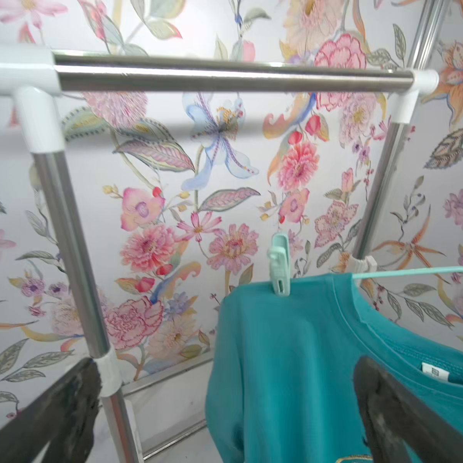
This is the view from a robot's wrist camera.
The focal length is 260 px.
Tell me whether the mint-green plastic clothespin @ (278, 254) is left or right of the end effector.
right
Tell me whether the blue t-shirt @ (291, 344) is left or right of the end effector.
right
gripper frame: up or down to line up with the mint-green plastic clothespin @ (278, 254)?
down
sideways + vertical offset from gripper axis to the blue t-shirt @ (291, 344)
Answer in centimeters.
right 5.4 / down 9.5
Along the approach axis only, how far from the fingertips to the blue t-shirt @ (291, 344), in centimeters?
9.1
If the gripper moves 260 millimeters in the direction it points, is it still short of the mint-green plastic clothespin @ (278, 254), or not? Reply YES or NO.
NO
